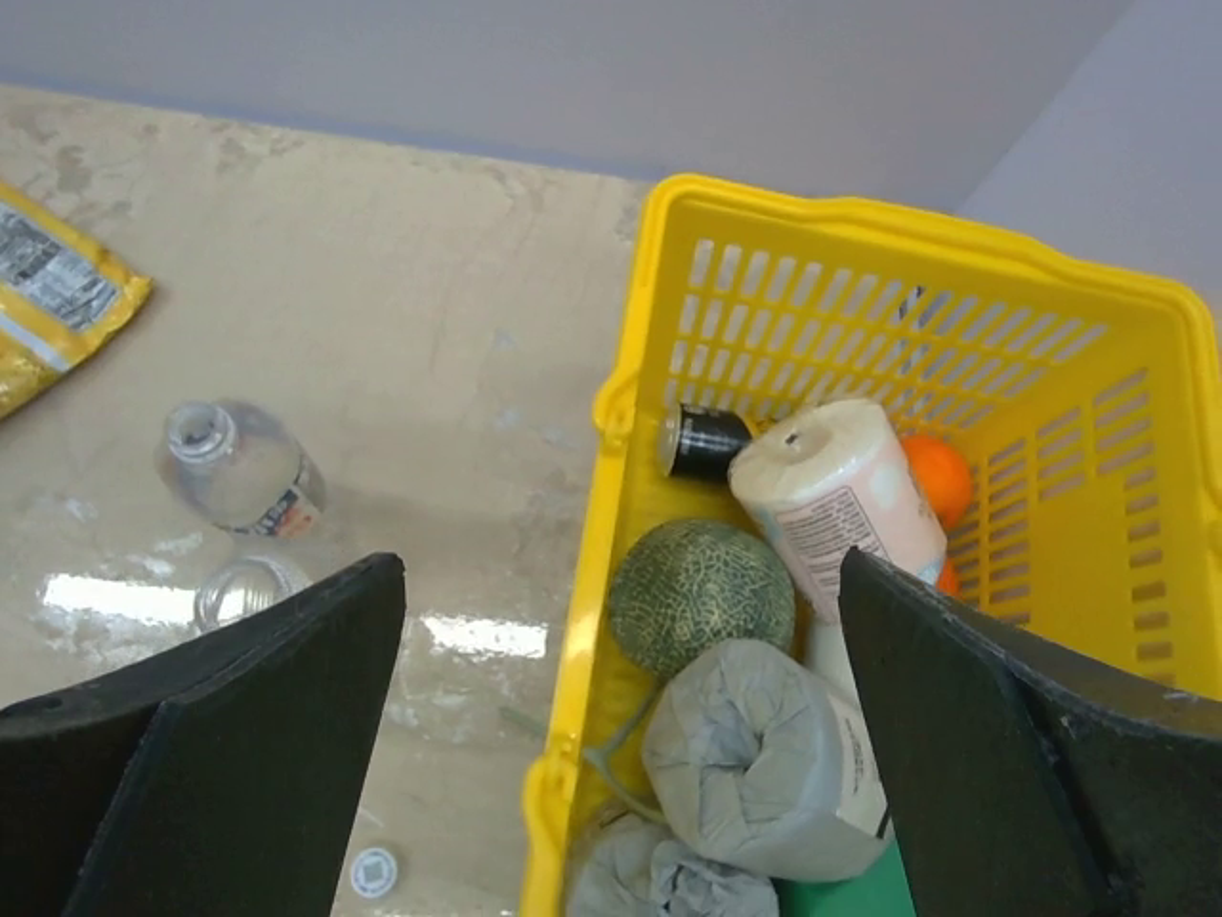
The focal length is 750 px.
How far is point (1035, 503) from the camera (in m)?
0.495
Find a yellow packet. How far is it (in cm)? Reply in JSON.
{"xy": [69, 295], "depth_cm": 55.8}
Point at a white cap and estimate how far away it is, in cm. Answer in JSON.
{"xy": [375, 868], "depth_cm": 47.7}
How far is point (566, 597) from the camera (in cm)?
55.5
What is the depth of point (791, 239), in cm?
41.0
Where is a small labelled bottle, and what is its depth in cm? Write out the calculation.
Pixel: (231, 459)
Opposite edges: (198, 512), (283, 427)
Apparent size = sqrt((283 - 198)**2 + (512 - 427)**2) = 120 px
True size ~ 6.3 cm
Distance = focal length * true size / apparent size = 750 * 6.3 / 120 = 39.4 cm
